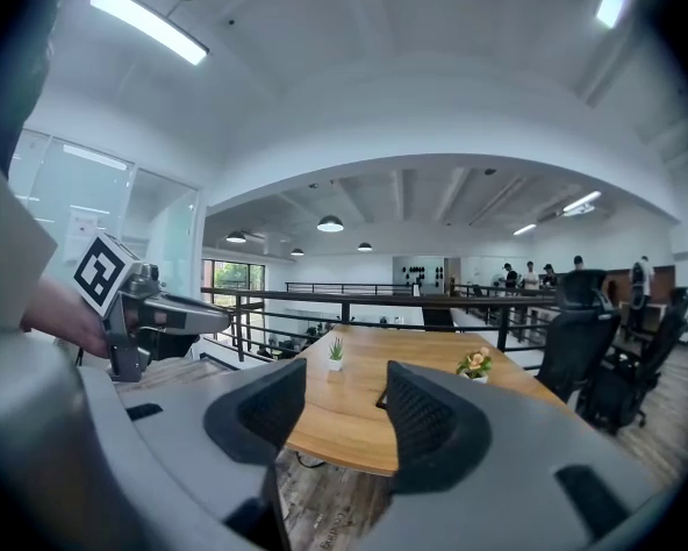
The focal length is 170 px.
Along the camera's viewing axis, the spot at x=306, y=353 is 763 mm out.
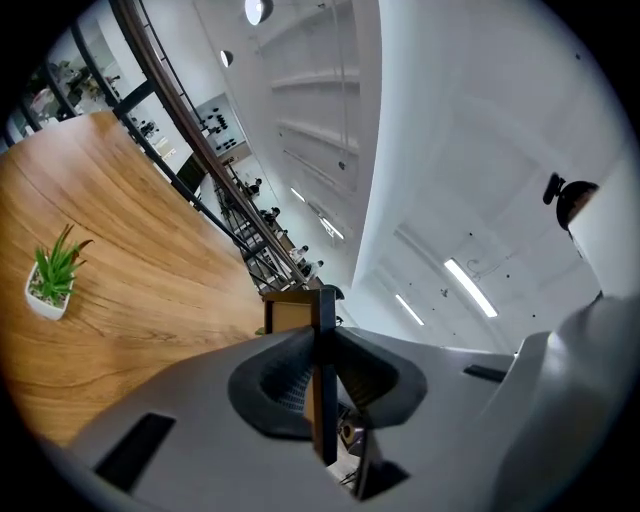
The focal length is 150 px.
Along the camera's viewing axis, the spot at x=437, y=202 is 2171 mm out.
